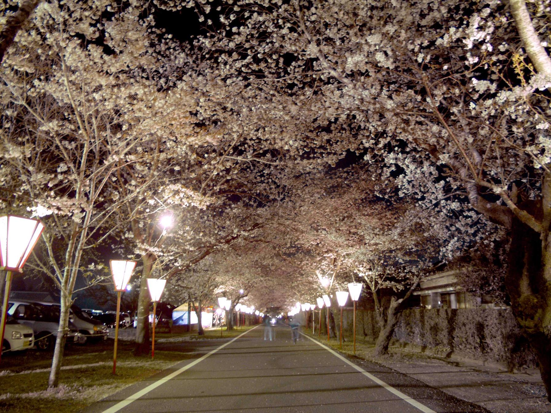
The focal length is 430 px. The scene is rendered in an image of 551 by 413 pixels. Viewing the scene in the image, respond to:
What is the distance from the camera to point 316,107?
10.0 meters

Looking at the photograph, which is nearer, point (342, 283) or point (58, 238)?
point (58, 238)

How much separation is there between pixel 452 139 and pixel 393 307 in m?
9.83

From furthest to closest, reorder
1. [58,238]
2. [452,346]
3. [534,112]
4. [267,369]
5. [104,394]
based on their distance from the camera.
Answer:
[58,238] → [452,346] → [267,369] → [104,394] → [534,112]

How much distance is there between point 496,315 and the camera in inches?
515

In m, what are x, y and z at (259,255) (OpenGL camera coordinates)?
(-1.12, -3.41, -30.22)

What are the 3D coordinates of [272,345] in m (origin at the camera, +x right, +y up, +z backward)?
(-0.18, -7.34, -22.73)

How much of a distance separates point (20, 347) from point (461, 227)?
16.6m

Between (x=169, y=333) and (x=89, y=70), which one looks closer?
(x=89, y=70)

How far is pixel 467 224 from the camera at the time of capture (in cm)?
1641

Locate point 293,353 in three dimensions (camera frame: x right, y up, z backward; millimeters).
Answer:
(712, -5879, -17188)

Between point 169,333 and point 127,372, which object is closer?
point 127,372

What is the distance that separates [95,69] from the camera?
30.5ft

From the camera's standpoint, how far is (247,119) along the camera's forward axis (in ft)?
42.2

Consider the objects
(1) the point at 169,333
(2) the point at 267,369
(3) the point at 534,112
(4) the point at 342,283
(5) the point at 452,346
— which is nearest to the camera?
(3) the point at 534,112

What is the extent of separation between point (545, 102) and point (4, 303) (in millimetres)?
8928

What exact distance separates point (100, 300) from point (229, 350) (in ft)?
127

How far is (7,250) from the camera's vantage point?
5859 millimetres

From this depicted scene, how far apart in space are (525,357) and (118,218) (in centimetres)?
1408

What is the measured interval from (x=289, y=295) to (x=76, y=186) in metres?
56.7

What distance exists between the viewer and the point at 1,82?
10656 mm

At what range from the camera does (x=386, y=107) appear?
8.88 meters

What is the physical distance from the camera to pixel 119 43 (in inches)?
382
